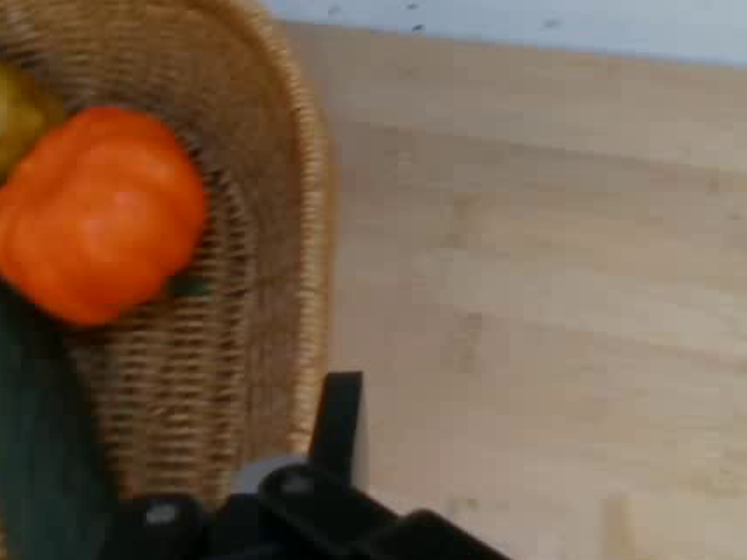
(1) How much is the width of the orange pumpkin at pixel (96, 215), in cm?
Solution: around 7.7 cm
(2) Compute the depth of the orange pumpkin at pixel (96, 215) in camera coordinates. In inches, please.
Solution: around 14.1 in
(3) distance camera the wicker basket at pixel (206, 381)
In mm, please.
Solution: around 400 mm
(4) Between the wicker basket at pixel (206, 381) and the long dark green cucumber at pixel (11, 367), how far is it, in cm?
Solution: around 7.0 cm
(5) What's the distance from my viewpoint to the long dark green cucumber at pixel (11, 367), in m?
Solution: around 0.366 m
